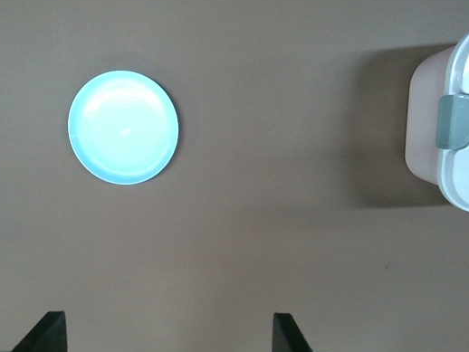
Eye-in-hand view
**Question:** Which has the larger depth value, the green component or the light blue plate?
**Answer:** the light blue plate

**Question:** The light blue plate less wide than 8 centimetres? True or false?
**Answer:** false

